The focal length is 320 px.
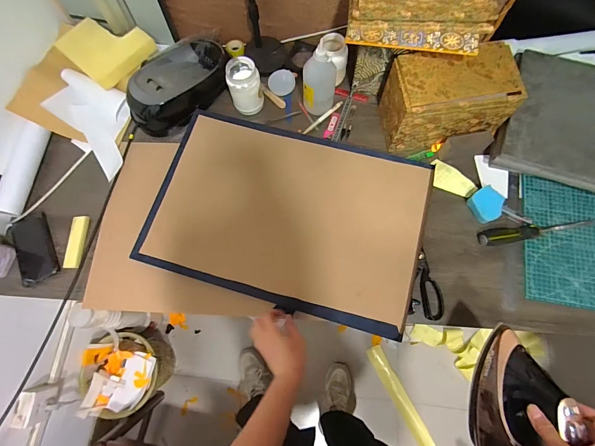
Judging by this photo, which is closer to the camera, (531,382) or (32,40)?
(531,382)

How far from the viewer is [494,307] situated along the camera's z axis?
660 mm

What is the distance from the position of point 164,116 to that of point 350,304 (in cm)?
62.5

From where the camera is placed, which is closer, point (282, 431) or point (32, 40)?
point (282, 431)

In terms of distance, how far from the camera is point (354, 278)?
665 millimetres

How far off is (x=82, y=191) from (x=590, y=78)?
3.945ft

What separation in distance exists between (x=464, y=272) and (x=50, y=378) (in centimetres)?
116.5

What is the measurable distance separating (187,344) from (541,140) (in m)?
1.369

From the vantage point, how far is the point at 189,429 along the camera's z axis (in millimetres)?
1330

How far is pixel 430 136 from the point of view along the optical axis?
0.723 meters

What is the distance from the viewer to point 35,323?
3.047 feet

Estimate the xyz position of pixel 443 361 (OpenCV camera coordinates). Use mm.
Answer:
(581, 551, 1283)

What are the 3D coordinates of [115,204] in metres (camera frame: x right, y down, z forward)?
(-0.432, -0.045, 0.746)

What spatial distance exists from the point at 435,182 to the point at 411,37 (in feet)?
1.033

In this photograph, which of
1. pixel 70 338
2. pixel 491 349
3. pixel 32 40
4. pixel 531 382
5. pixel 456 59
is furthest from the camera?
pixel 70 338

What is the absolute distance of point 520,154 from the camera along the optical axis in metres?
0.677

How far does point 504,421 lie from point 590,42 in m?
0.976

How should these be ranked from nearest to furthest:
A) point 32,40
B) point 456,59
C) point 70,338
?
point 456,59, point 32,40, point 70,338

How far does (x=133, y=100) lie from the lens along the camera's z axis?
2.508ft

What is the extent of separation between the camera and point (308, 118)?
0.820 metres

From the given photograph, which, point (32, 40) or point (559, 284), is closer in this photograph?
point (559, 284)

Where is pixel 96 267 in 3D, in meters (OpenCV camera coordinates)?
(-0.453, 0.100, 0.711)

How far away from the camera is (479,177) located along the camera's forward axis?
75.8 cm
